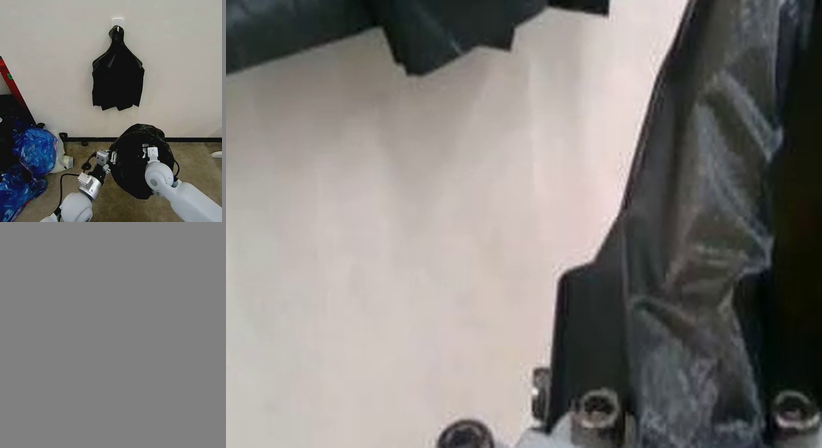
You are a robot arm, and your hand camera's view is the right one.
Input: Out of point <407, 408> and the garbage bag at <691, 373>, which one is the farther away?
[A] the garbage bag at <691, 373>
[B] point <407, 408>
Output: B
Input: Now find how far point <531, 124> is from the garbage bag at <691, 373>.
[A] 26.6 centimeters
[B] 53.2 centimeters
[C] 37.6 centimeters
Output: C
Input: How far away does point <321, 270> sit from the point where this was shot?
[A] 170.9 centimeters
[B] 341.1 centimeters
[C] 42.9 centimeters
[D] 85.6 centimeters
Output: C
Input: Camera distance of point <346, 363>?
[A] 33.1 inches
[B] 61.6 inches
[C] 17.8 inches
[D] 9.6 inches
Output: C
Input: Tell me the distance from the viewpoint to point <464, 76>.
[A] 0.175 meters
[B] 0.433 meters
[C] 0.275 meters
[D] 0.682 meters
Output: B
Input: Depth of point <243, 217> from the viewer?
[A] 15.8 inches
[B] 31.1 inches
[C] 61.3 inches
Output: A
